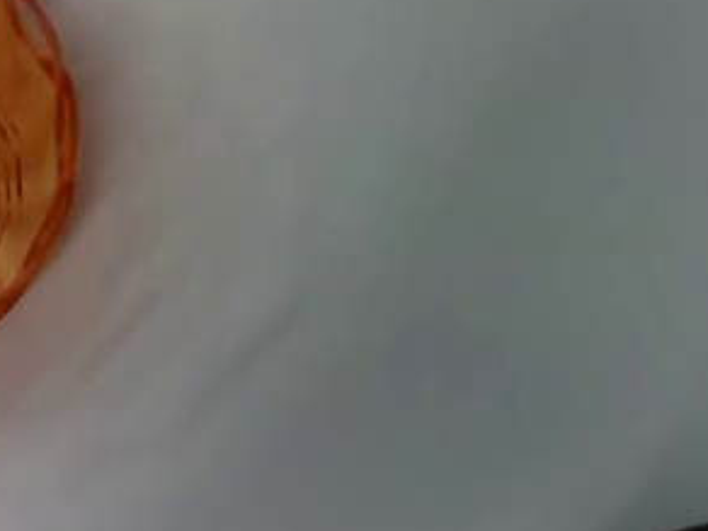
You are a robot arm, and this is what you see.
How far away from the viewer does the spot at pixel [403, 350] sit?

Close to 274 mm.

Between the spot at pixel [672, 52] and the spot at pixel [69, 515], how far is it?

Looks like 138 mm.

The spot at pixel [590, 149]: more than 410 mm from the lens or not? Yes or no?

No.

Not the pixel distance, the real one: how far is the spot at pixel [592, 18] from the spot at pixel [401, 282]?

About 59 mm.

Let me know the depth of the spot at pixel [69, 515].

I'd say 275 mm.

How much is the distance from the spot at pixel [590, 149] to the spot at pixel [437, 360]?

Roughly 47 mm in a straight line.

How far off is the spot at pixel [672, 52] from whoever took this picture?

The depth is 274 mm.

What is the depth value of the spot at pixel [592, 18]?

Roughly 274 mm from the viewpoint.

